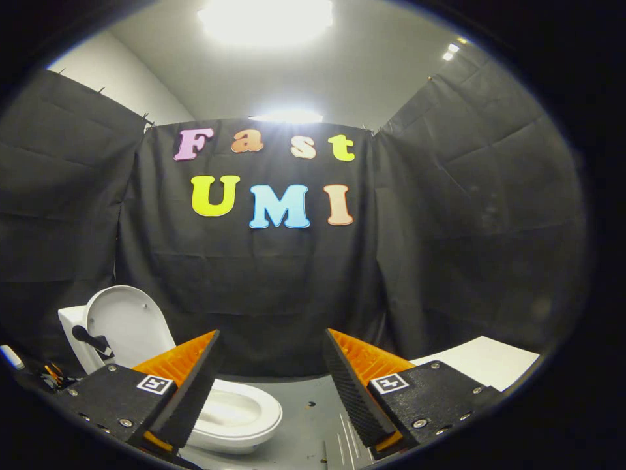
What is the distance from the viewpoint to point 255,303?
111.6 centimetres

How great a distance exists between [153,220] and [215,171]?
1.798ft

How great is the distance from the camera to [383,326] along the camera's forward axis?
1.088m

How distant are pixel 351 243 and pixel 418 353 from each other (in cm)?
82.7

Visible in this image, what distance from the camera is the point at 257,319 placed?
3.620 feet

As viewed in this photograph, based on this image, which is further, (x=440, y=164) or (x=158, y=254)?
(x=158, y=254)

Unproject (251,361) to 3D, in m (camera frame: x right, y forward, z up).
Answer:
(-0.347, 1.045, -0.918)

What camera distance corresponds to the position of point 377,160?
134.2 cm

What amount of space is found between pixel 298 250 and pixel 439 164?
3.106 ft

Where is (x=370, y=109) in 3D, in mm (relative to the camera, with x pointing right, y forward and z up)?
(848, 2221, 1867)

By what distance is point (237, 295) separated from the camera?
3.612 ft

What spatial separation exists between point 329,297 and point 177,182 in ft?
4.154

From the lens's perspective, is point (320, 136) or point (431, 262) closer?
point (431, 262)

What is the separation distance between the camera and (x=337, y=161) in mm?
1394

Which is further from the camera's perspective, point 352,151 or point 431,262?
point 352,151

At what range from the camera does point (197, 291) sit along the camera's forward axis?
104.7cm

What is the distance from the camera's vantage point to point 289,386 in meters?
0.992
